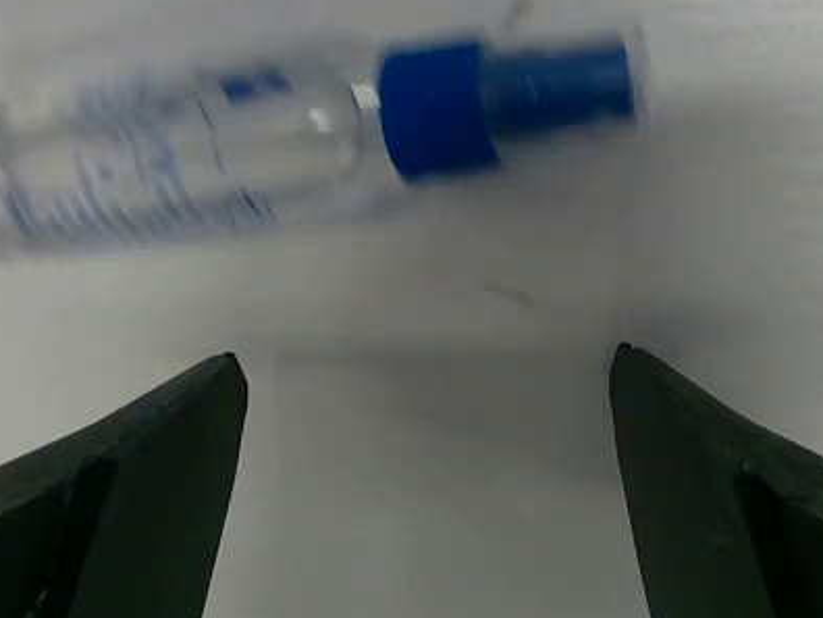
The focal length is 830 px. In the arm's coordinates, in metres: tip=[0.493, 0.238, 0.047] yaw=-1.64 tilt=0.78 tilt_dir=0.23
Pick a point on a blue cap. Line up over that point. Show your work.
Blue cap: at (458, 100)
Going straight down, the gripper lands at: (447, 353)
Error right in the image ~ 0.009 m
Error up in the image ~ 0.047 m
Image right, in the arm's axes = (cos(yaw), sin(yaw)) = (cos(-1.64), sin(-1.64)) = (-0.069, -0.998)
Image up, in the arm's axes = (-sin(yaw), cos(yaw)) = (0.998, -0.069)
Move = error right * image right + error up * image up = 0.009 * (-0.069, -0.998) + 0.047 * (0.998, -0.069) = (0.046, -0.012) m
Target = tip + move = (0.493, 0.238) + (0.046, -0.012) = (0.539, 0.226) m
Distance to move = sqrt(0.046**2 + (-0.012)**2) = 0.048 m
Lined up before the move (within 0.02 m)? 0.048 >= 0.02, so no
